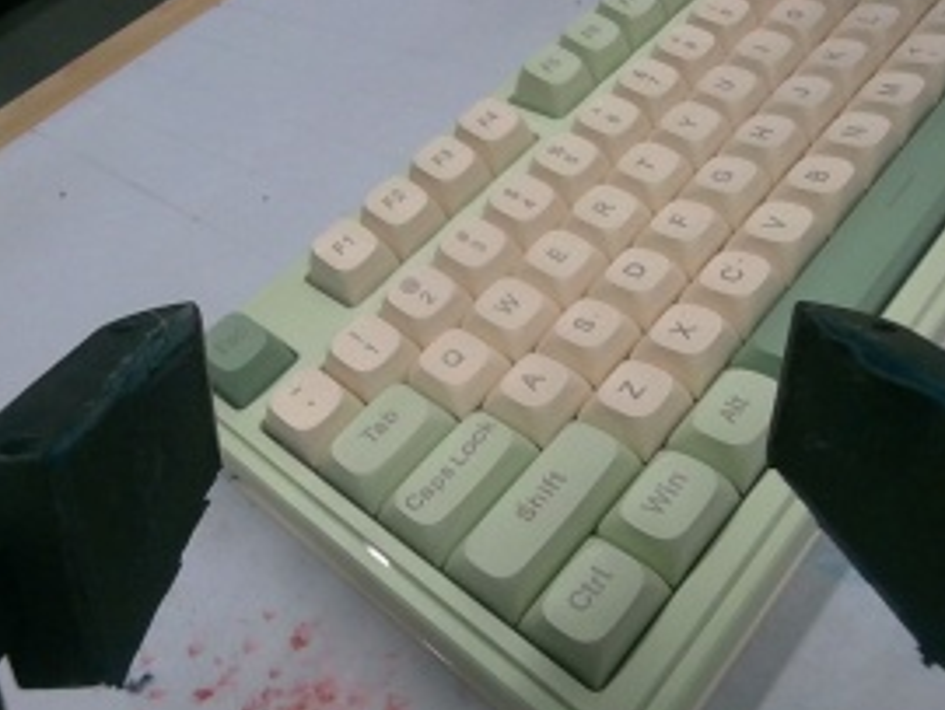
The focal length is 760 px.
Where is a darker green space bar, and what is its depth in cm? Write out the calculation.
Pixel: (855, 274)
Endpoints: (862, 196), (927, 249)
Size in pixels = √((927 - 862)² + (249 - 196)²) = 84 px
Real size ≈ 1.9 cm
Depth = focal length · real size / size in pixels = 760 · 1.9 / 84 = 17.2 cm
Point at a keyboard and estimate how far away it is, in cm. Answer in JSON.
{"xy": [771, 145], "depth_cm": 18.9}
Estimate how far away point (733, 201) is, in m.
0.18
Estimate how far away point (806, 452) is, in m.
0.10
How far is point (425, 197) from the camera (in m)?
0.20
